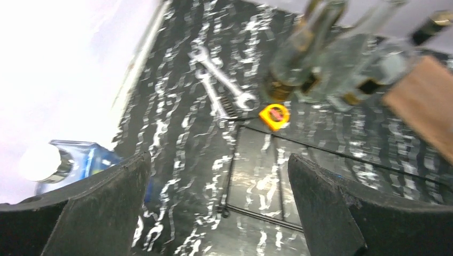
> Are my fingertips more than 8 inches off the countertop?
Yes
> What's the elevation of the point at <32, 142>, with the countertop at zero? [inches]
Approx. 4.8 inches
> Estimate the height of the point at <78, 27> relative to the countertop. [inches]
Approx. 6.5 inches
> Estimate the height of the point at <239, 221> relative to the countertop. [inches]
Approx. 0.0 inches
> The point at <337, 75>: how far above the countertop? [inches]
Approx. 4.5 inches
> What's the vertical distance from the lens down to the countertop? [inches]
Approx. 20.6 inches
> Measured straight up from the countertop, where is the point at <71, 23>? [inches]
Approx. 7.2 inches
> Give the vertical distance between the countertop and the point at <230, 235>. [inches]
Approx. 0.0 inches
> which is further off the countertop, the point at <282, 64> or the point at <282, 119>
The point at <282, 64>
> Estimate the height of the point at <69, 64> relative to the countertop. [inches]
Approx. 5.4 inches
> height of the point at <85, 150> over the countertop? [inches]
Approx. 11.1 inches
